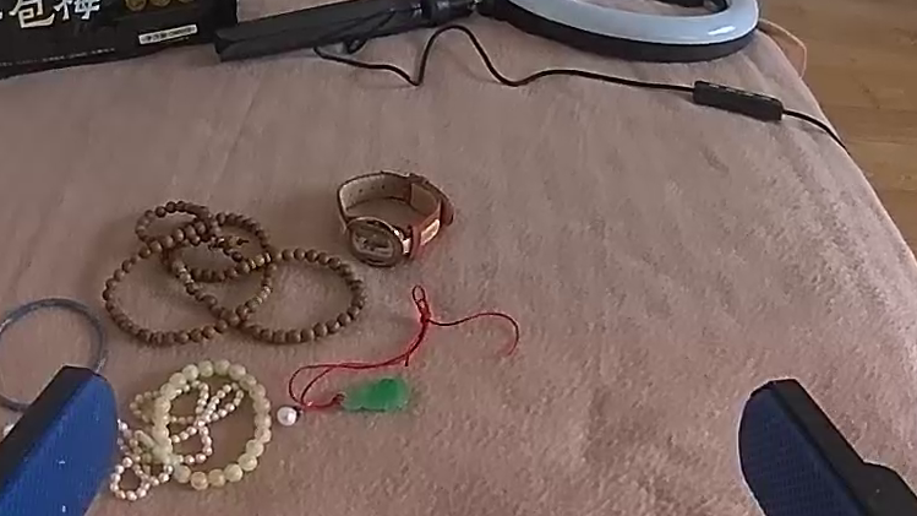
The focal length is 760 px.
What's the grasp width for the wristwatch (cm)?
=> Roughly 5.8 cm.
